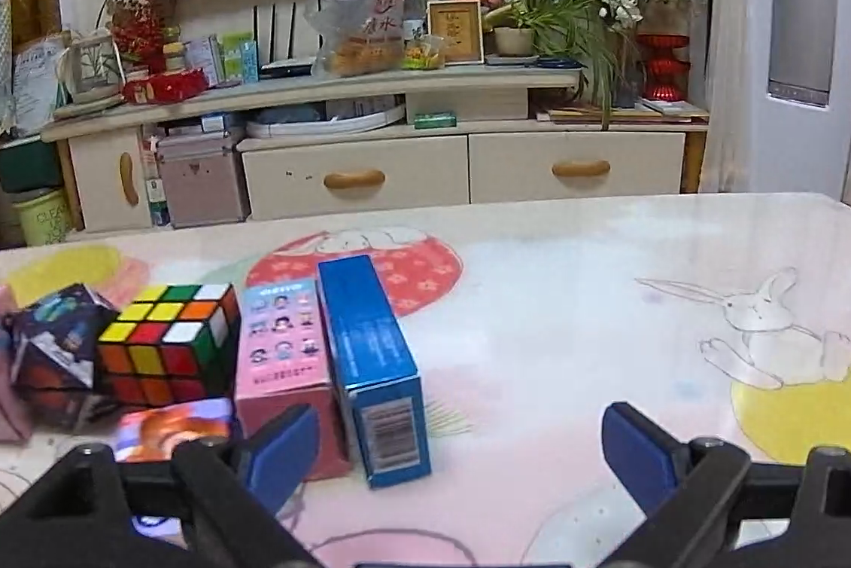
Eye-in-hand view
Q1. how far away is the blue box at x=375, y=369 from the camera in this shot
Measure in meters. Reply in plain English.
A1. The z-distance from the camera to the blue box at x=375, y=369 is 0.183 m.

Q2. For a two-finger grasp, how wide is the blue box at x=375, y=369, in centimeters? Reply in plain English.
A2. The estimated width of the blue box at x=375, y=369 is 2.7 cm.

